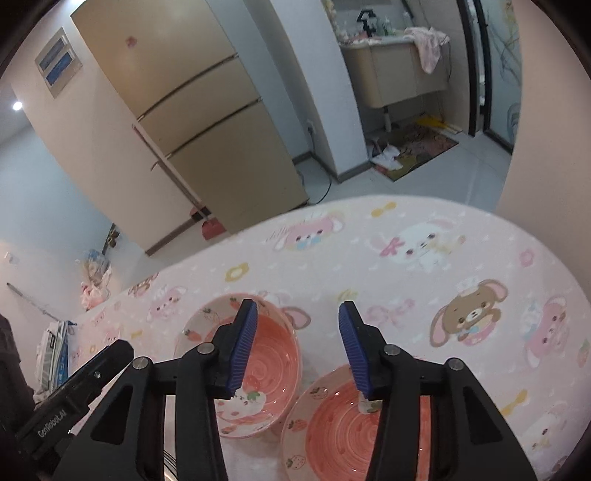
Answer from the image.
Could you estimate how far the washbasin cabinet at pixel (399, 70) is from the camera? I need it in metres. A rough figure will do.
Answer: That's 0.91 metres.
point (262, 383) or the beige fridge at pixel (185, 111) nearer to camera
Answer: Point (262, 383) is closer.
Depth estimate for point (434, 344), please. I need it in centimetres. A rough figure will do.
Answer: Roughly 15 centimetres.
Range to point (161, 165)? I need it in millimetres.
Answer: Its depth is about 1107 millimetres.
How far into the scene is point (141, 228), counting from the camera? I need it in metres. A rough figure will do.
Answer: The camera is 1.56 metres from point (141, 228).
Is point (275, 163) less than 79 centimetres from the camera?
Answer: no
